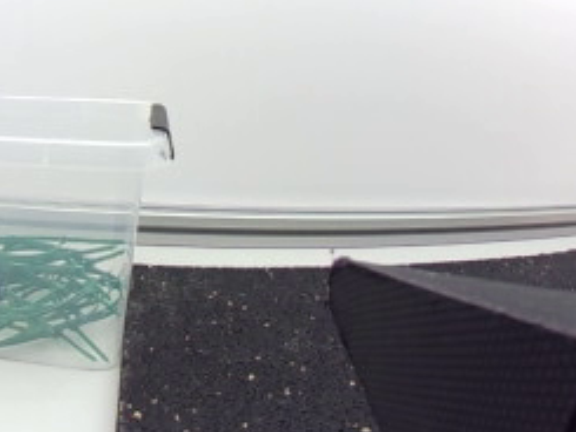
Prompt: Determine the distance from pixel [563, 231] to pixel [52, 191].
A) 74.1 cm
B) 18.6 cm
C) 37.1 cm
Response: A) 74.1 cm

Prompt: Say the depth of pixel [320, 407].
A) 19.1 cm
B) 34.7 cm
Response: B) 34.7 cm

Prompt: Give me the depth of pixel [445, 320].
A) 7.8 cm
B) 14.6 cm
Response: A) 7.8 cm

Prompt: Estimate the camera's range to pixel [563, 231].
A) 76.1 cm
B) 139.5 cm
C) 22.6 cm
D) 41.5 cm
Response: A) 76.1 cm

